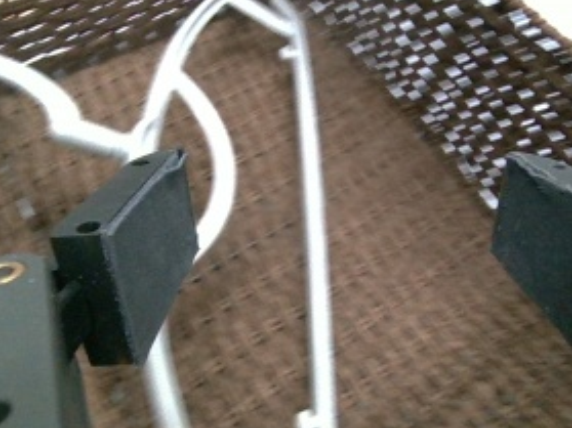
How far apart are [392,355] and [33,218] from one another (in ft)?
0.69

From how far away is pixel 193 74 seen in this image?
0.32 metres

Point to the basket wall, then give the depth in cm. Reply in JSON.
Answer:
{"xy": [503, 68], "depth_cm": 23.1}

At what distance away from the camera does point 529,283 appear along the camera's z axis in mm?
97

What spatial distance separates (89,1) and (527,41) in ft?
0.86

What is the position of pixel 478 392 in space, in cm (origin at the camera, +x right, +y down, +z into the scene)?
(10.3, 9.5, 22.7)

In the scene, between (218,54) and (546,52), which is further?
(218,54)

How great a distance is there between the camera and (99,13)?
0.30 metres

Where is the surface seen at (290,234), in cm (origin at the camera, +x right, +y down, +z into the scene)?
(0.3, 1.2, 26.4)

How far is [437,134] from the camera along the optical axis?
0.976 ft

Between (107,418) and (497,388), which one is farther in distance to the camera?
(497,388)

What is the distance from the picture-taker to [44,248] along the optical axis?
0.24 metres

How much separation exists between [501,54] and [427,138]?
0.09 meters

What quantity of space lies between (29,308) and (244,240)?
0.19 meters

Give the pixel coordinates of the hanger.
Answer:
(310, 230)

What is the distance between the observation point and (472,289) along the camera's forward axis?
0.839 ft

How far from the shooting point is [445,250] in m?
0.27

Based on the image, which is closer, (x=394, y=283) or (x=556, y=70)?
(x=556, y=70)

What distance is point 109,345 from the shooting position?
0.273 feet
